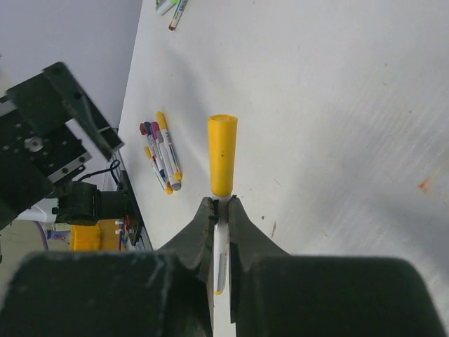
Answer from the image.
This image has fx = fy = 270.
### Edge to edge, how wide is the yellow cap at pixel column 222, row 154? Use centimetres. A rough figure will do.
1 cm

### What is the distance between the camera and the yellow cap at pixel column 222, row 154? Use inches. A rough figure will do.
5 in

